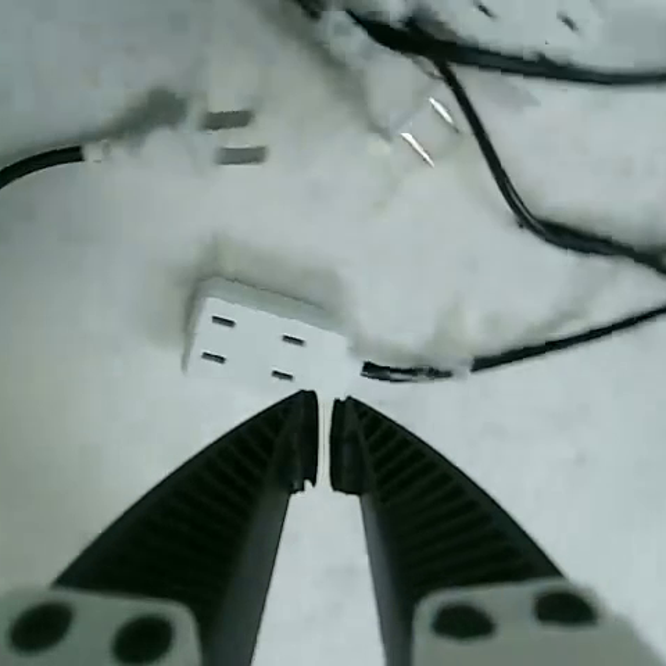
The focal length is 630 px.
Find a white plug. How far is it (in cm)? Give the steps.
Pixel: (254, 336)
Edges: (190, 324), (349, 351)
Apparent size = sqrt((349 - 190)^2 + (351 - 324)^2) = 161 px
Real size: about 5.3 cm
Depth = focal length * real size / apparent size = 630 * 5.3 / 161 = 20.7 cm
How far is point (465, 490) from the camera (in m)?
0.10
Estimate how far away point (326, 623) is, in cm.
24.7
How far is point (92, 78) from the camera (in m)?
0.19
